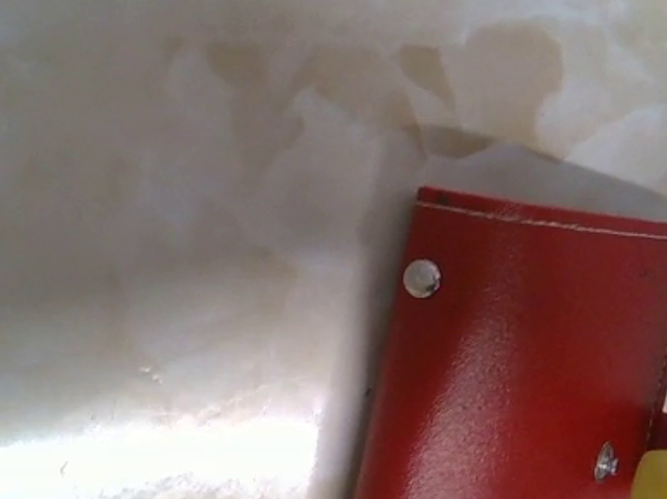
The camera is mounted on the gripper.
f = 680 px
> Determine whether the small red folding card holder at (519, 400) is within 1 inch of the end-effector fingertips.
No.
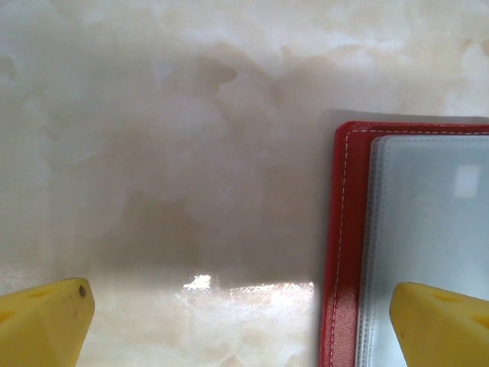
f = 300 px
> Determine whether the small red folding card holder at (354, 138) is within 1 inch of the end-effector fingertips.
No.
